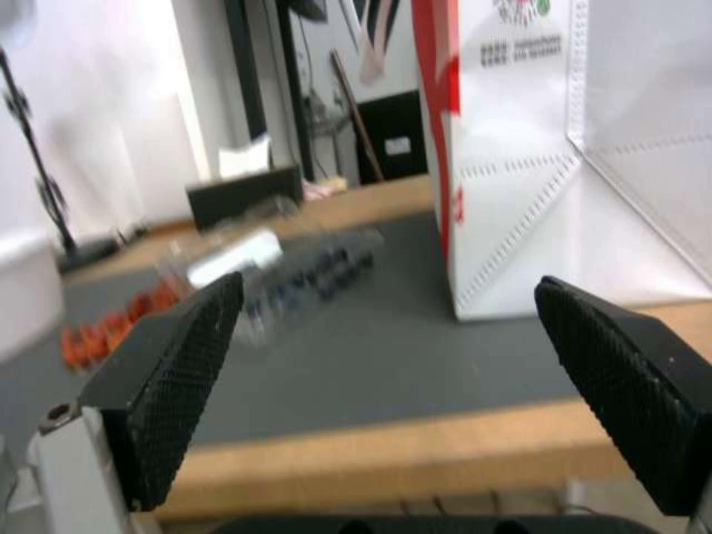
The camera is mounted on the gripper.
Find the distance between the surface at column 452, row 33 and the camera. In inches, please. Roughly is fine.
10 inches
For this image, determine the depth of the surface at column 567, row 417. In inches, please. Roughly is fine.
8 inches
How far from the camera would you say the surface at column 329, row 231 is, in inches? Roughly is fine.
24 inches
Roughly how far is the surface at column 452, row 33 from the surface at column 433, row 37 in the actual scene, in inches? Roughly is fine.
2 inches
